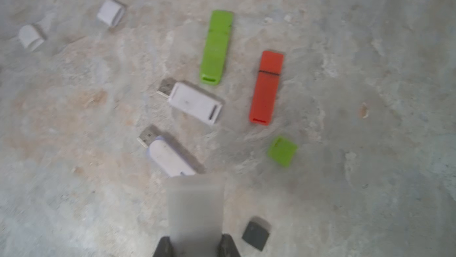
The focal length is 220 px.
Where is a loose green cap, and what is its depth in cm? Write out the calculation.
Position in the image: (282, 151)
Edges: (271, 144), (292, 157)
Apparent size = √((292 - 271)² + (157 - 144)²) = 25 px
True size ≈ 1.9 cm
Depth = focal length · true size / apparent size = 220 · 1.9 / 25 = 16.7 cm
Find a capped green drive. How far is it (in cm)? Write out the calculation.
Position in the image: (217, 46)
Edges: (208, 84), (223, 11)
Apparent size = √((223 - 208)² + (84 - 11)²) = 75 px
True size ≈ 6.2 cm
Depth = focal length · true size / apparent size = 220 · 6.2 / 75 = 18.2 cm
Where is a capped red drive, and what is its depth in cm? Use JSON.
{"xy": [266, 87], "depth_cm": 18.3}
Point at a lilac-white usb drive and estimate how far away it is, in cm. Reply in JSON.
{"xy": [168, 156], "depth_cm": 19.0}
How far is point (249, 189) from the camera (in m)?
0.18
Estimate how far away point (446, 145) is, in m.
0.17
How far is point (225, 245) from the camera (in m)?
0.09
